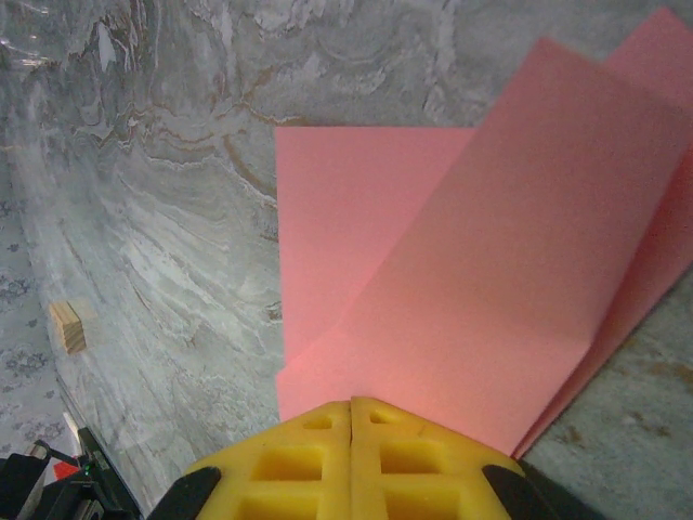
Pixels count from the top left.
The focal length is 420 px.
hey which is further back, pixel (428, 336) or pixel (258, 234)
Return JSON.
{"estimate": "pixel (258, 234)"}
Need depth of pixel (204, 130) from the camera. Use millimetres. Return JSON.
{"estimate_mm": 125}
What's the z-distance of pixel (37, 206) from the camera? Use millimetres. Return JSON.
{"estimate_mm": 432}
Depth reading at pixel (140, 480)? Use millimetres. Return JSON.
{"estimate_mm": 314}
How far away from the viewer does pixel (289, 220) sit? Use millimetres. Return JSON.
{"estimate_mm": 101}
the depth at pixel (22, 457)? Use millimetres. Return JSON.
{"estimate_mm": 105}
